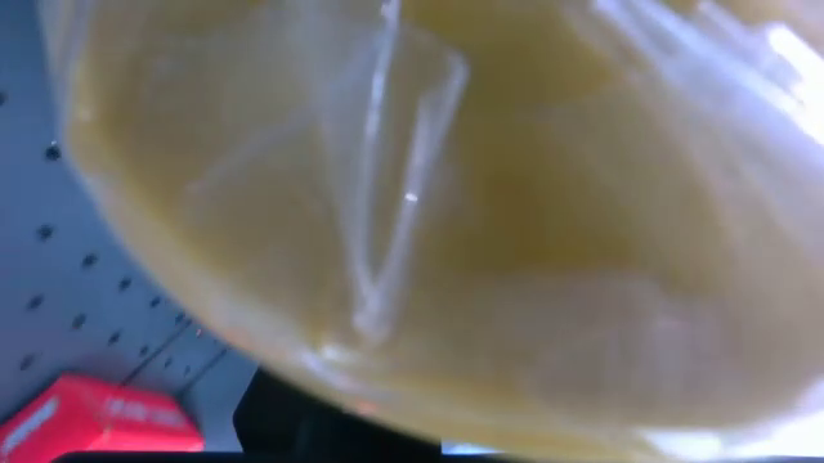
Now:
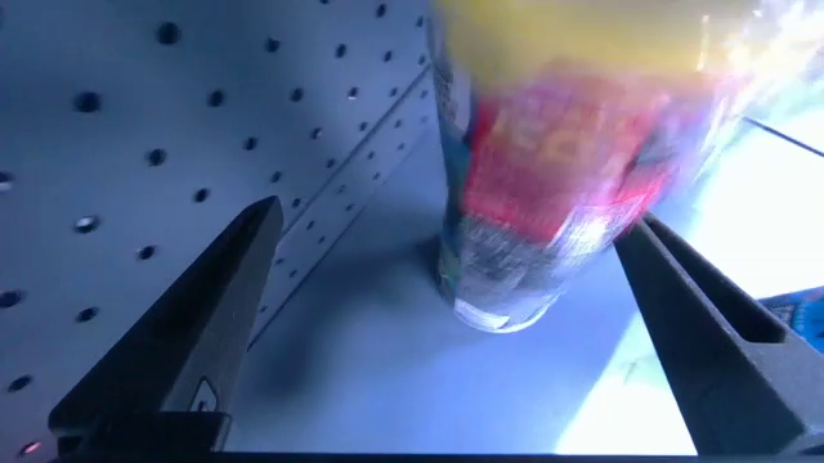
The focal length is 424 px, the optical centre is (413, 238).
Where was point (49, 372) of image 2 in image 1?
[124, 289]
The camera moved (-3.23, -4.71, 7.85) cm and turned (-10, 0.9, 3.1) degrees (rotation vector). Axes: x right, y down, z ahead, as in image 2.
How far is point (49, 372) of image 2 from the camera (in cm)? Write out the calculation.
Match in image 1: (124, 289)
Lens distortion: small
Corrected for the turn = (124, 289) rotated by (10, -0.9, -3.1) degrees = (118, 231)
Parallax in y = 231 - 372 = -141 px
Pixels from centre = 231 - 238 = -7 px
Depth = (focal length × move down - pixels from centre × move ahead) / parallax = (424 × (-4.71) - (-7) × 7.85) / (-141) = (-1997.04 - (-54.95)) / (-141) = -1942.09 / (-141) = 13.8 cm
